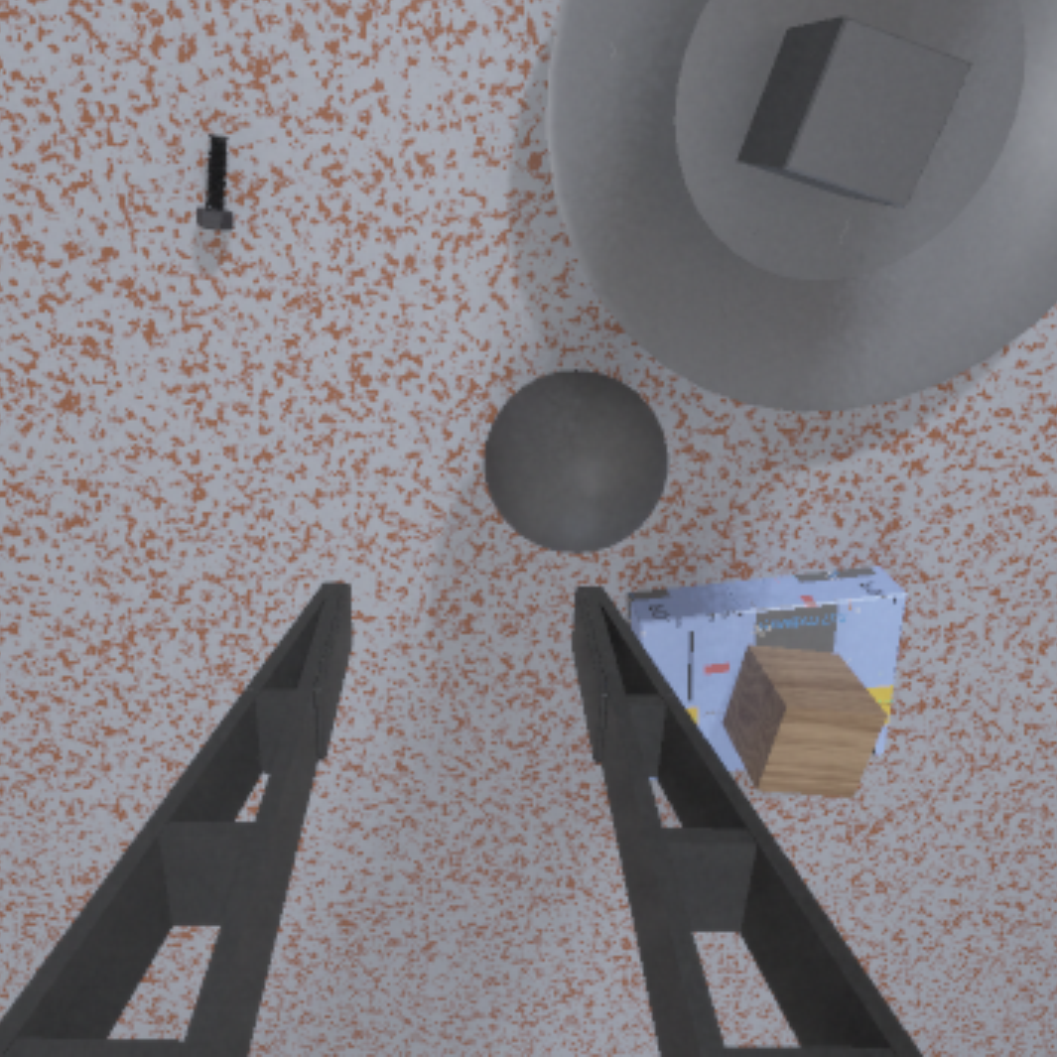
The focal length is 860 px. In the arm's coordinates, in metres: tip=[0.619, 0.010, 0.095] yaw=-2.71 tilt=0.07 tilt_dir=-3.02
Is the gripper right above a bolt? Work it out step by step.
Bolt: at (215, 189)
Going straight down, the gripper lands at: (433, 341)
Offset right in the picture: about -0.063 m
Offset up in the picture: about 0.047 m
Picture right, in the arm's axes = (cos(yaw), sin(yaw)) = (cos(-2.71), sin(-2.71)) = (-0.908, -0.418)
Picture up, in the arm's axes = (-sin(yaw), cos(yaw)) = (0.418, -0.908)
Move = offset right * picture right + offset up * picture up = -0.063 * (-0.908, -0.418) + 0.047 * (0.418, -0.908) = (0.077, -0.016) m
New position = tip + move = (0.619, 0.010) + (0.077, -0.016) = (0.696, -0.006) m
Distance to move = sqrt(0.077^2 + (-0.016)^2) = 0.079 m
Lined up (within 0.02 m)? 0.079 >= 0.02, so no
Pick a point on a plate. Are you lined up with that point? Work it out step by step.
Plate: at (820, 260)
Going straight down, the gripper lands at: (433, 341)
Offset right in the picture: about 0.122 m
Offset up in the picture: about 0.028 m
Picture right, in the arm's axes = (cos(yaw), sin(yaw)) = (cos(-2.71), sin(-2.71)) = (-0.908, -0.418)
Picture up, in the arm's axes = (-sin(yaw), cos(yaw)) = (0.418, -0.908)
Move = offset right * picture right + offset up * picture up = 0.122 * (-0.908, -0.418) + 0.028 * (0.418, -0.908) = (-0.099, -0.076) m
New position = tip + move = (0.619, 0.010) + (-0.099, -0.076) = (0.520, -0.066) m
Distance to move = sqrt((-0.099)^2 + (-0.076)^2) = 0.125 m
Lined up (within 0.02 m)? 0.125 >= 0.02, so no
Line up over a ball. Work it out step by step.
Ball: at (576, 462)
Going straight down, the gripper lands at: (433, 341)
Offset right in the picture: about 0.038 m
Offset up in the picture: about -0.020 m
Picture right, in the arm's axes = (cos(yaw), sin(yaw)) = (cos(-2.71), sin(-2.71)) = (-0.908, -0.418)
Picture up, in the arm's axes = (-sin(yaw), cos(yaw)) = (0.418, -0.908)
Move = offset right * picture right + offset up * picture up = 0.038 * (-0.908, -0.418) + (-0.020) * (0.418, -0.908) = (-0.043, 0.002) m
New position = tip + move = (0.619, 0.010) + (-0.043, 0.002) = (0.576, 0.012) m
Distance to move = sqrt((-0.043)^2 + 0.002^2) = 0.043 m
Lined up before moving (within 0.02 m)? 0.043 >= 0.02, so no
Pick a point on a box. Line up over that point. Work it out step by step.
Box: at (778, 617)
Going straight down, the gripper lands at: (433, 341)
Offset right in the picture: about 0.122 m
Offset up in the picture: about -0.094 m
Picture right, in the arm's axes = (cos(yaw), sin(yaw)) = (cos(-2.71), sin(-2.71)) = (-0.908, -0.418)
Picture up, in the arm's axes = (-sin(yaw), cos(yaw)) = (0.418, -0.908)
Move = offset right * picture right + offset up * picture up = 0.122 * (-0.908, -0.418) + (-0.094) * (0.418, -0.908) = (-0.150, 0.034) m
New position = tip + move = (0.619, 0.010) + (-0.150, 0.034) = (0.469, 0.044) m
Distance to move = sqrt((-0.150)^2 + 0.034^2) = 0.154 m
Lined up before moving (within 0.02 m)? 0.154 >= 0.02, so no
